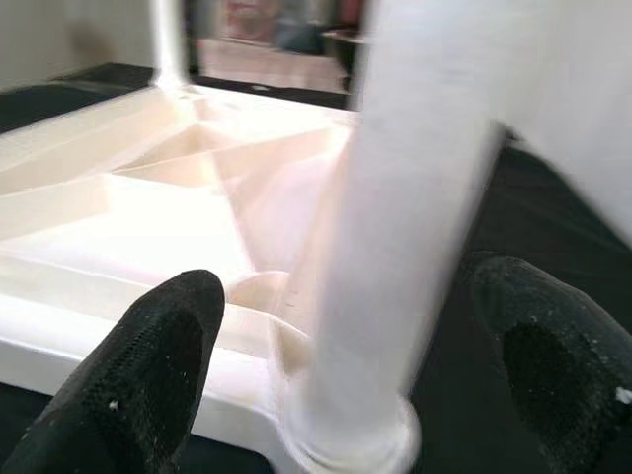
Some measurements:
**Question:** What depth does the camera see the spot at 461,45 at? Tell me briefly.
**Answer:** Estimated at 8.7 cm.

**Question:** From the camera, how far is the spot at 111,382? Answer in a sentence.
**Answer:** I'd say 6.1 cm.

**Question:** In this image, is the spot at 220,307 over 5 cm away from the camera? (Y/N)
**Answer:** Y

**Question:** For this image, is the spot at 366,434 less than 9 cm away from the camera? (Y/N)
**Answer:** N

